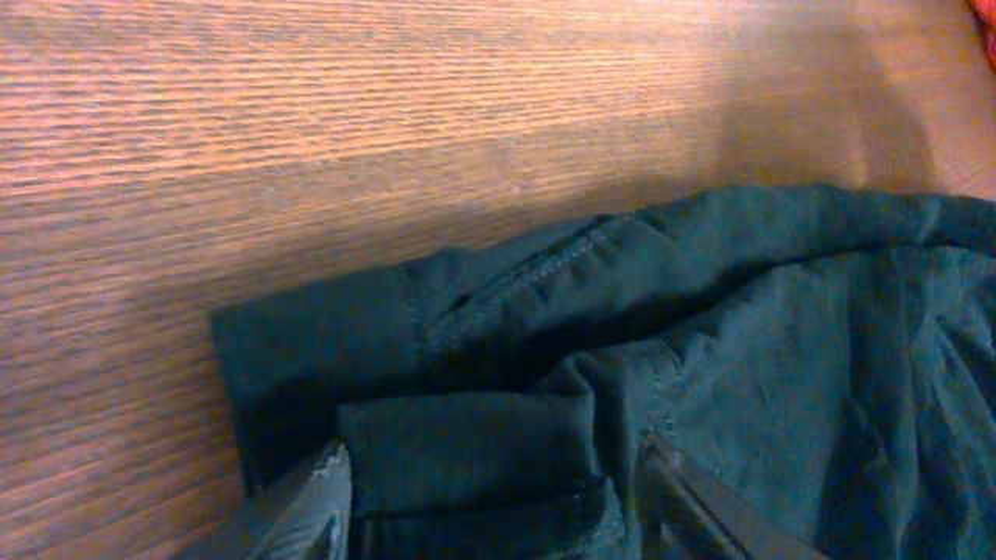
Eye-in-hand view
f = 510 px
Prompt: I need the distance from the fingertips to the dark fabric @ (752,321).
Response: 4.2 in

